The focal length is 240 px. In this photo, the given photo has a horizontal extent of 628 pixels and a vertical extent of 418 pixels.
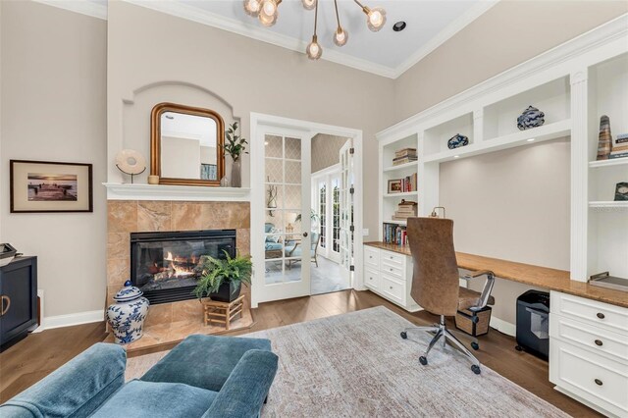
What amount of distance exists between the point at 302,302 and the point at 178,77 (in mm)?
3237

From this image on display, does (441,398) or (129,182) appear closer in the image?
(441,398)

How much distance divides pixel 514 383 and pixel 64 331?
4186 mm

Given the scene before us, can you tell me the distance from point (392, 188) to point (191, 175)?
2.91m

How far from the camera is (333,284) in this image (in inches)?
163

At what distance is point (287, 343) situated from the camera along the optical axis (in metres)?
2.28

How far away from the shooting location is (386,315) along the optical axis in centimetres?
287

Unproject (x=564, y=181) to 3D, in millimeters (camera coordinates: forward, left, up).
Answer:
(2119, -2219, 247)

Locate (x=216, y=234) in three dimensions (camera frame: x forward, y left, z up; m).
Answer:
(2.95, 1.20, -0.31)

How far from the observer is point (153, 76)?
271cm

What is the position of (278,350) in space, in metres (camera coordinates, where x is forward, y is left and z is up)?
(2.16, 0.32, -1.28)

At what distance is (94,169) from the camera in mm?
2736

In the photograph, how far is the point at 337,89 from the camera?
146 inches

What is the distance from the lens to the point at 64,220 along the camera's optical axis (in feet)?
8.66

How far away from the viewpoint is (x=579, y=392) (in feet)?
5.18

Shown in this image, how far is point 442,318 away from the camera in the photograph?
2143 millimetres

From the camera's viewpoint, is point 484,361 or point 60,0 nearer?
point 484,361

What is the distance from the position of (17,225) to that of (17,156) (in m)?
0.71

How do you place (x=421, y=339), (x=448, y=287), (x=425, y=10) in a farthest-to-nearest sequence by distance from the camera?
(x=425, y=10)
(x=421, y=339)
(x=448, y=287)

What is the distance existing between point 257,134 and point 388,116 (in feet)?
7.53

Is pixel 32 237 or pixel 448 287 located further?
pixel 32 237

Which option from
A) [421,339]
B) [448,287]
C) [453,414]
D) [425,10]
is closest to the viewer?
[453,414]

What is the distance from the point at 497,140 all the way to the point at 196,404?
3050 mm
